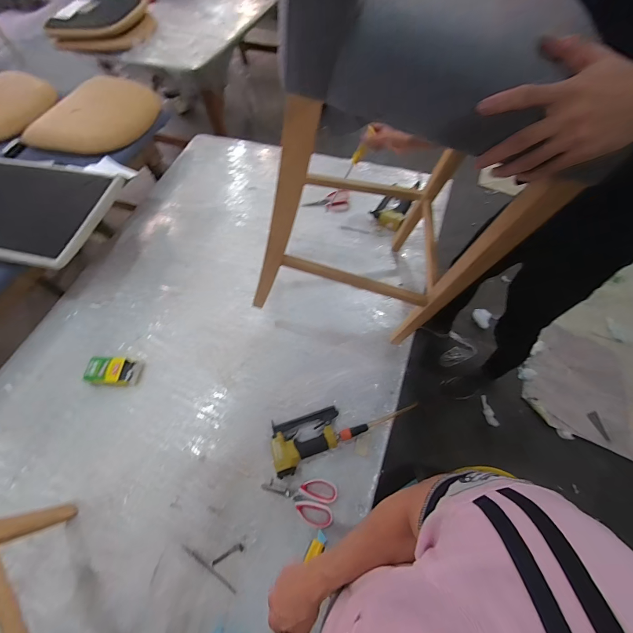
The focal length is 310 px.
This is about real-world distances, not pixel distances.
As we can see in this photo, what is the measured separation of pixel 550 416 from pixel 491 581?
157.3 centimetres

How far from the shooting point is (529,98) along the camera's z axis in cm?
33.0

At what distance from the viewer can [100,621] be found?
68.5 cm

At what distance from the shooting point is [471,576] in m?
0.18

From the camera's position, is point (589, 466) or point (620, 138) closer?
point (620, 138)

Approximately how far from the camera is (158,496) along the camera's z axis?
31.51 inches

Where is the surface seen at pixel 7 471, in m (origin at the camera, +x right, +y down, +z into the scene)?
(-0.822, 0.414, 0.836)

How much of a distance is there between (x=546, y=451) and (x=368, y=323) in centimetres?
104.3

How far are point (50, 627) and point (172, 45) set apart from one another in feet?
7.58

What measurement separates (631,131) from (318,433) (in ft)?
2.55

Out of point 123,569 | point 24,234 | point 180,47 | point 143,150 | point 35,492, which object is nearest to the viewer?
point 123,569

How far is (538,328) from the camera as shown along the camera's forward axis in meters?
0.99

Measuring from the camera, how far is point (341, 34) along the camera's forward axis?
0.34 meters

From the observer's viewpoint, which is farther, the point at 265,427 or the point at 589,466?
the point at 589,466

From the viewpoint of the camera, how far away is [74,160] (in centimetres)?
134.5

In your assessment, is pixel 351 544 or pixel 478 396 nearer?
pixel 351 544

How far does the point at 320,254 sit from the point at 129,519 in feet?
3.09

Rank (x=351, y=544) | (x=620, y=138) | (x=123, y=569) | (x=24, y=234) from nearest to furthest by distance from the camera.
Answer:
(x=620, y=138) < (x=351, y=544) < (x=123, y=569) < (x=24, y=234)

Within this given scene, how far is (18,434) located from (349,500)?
92.6 cm

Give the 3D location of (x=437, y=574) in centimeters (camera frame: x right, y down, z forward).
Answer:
(7.4, 15.8, 19.3)

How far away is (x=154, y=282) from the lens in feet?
3.70

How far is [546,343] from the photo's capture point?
59.80 inches

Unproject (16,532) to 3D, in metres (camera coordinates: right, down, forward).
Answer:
(-0.594, 0.427, 0.622)
